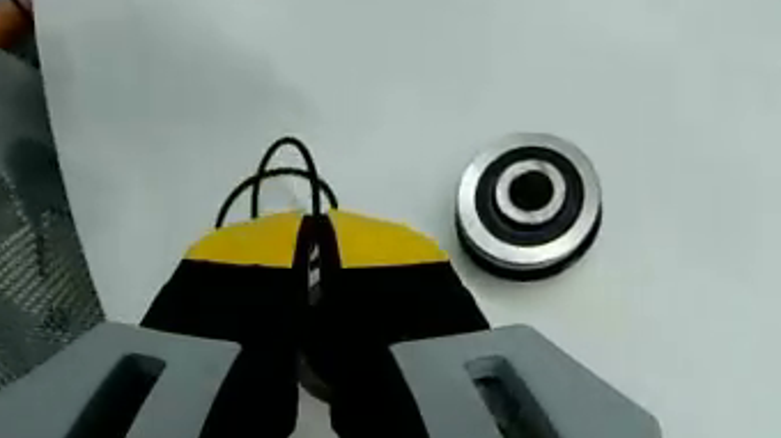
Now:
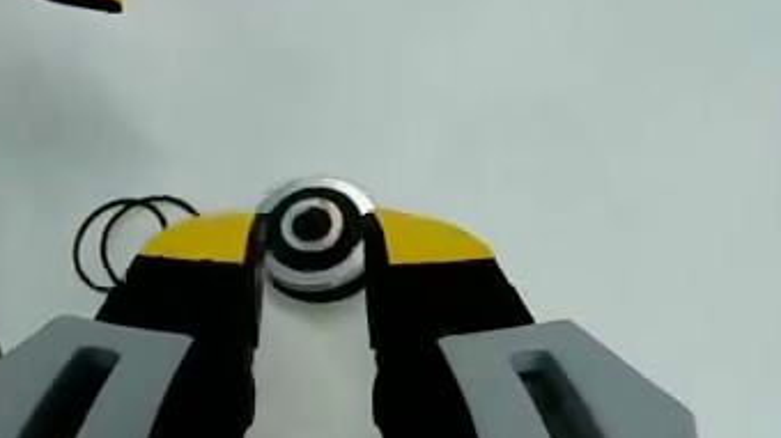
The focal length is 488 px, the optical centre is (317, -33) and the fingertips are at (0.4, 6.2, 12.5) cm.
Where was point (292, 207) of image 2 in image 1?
[507, 170]
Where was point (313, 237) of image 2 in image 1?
[535, 205]
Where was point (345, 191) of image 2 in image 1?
[561, 151]
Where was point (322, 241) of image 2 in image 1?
[544, 211]
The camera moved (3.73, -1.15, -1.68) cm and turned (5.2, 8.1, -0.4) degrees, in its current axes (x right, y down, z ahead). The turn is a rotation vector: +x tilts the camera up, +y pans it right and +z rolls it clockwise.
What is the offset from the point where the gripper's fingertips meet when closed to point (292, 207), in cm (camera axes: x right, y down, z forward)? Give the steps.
Match in image 1: (507, 170)
Lens distortion: too large to triangulate
Depth ≈ 14.5 cm
Right of the camera ≈ -0.8 cm
Down from the camera ≈ 7.8 cm
From the fingertips = (right, down, depth) − fingertips = (-0.8, 7.8, 14.5) − (0.4, 6.2, 12.5) = (-1.2, 1.6, 2.0) cm
Is that point where the fingertips would close? no
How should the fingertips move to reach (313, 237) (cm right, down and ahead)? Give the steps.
Match in image 1: (535, 205)
Lens distortion: too large to triangulate
Depth ≈ 13.4 cm
Right of the camera ≈ -0.1 cm
Down from the camera ≈ 8.3 cm
From the fingertips = (right, down, depth) − fingertips = (-0.1, 8.3, 13.4) − (0.4, 6.2, 12.5) = (-0.5, 2.1, 0.9) cm
Is that point where the fingertips would close? no
